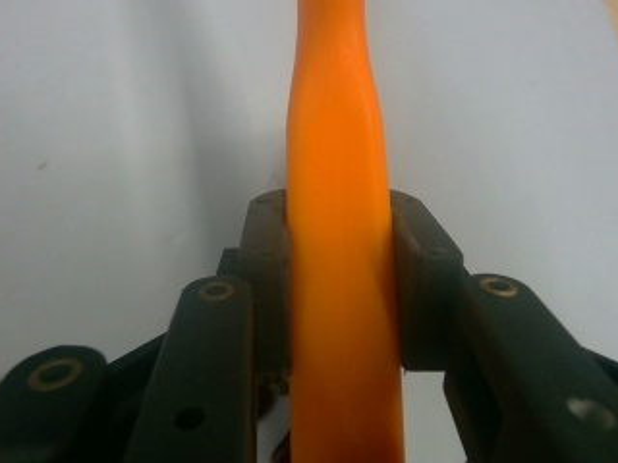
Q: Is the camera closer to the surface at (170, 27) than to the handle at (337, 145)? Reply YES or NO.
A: NO
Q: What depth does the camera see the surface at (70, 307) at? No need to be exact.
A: 12 cm
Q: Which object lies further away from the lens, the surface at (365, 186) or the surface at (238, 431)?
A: the surface at (365, 186)
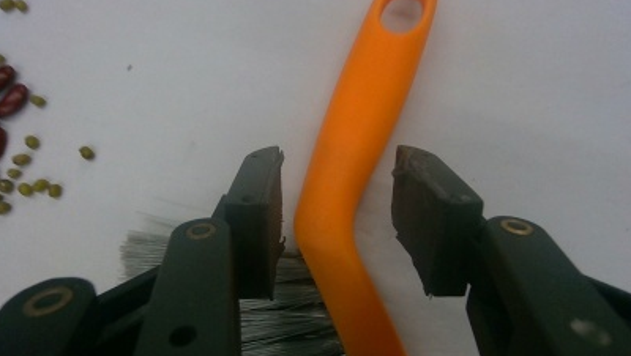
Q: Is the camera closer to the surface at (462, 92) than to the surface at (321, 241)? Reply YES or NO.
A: NO
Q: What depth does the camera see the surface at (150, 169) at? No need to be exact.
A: 13 cm
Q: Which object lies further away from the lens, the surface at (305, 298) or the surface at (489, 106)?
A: the surface at (489, 106)
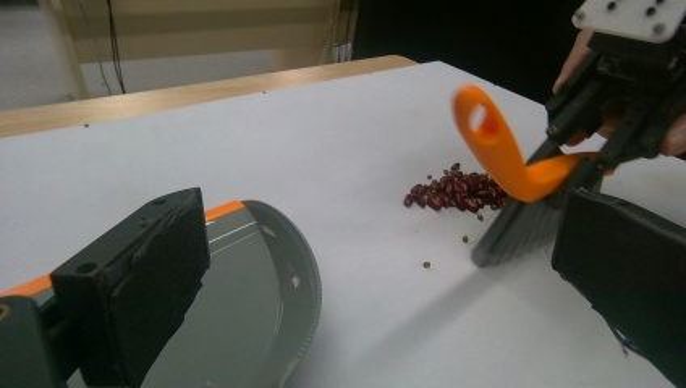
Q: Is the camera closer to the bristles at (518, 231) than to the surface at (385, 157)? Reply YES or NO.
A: YES
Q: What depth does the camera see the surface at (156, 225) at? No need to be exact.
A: 7 cm
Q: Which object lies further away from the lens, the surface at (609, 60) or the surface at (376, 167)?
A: the surface at (376, 167)
